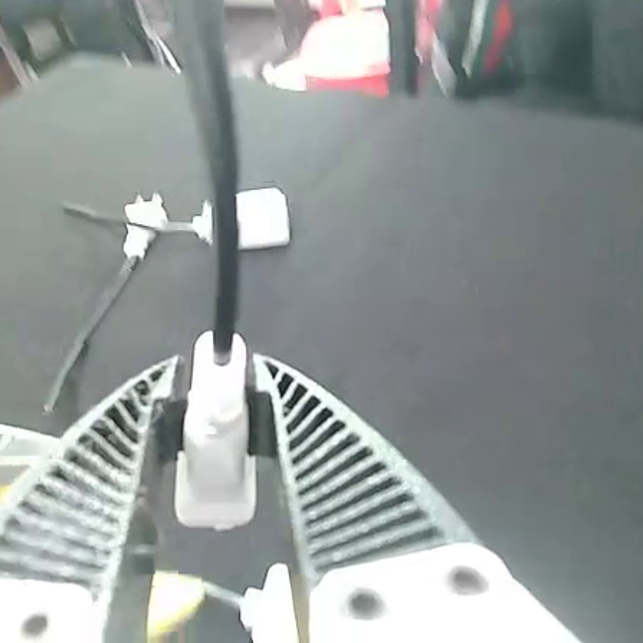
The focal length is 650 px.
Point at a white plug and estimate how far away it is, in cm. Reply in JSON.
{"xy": [215, 478], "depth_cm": 12.1}
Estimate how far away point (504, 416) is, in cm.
27.7
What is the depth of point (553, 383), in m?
0.283
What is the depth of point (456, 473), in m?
0.263
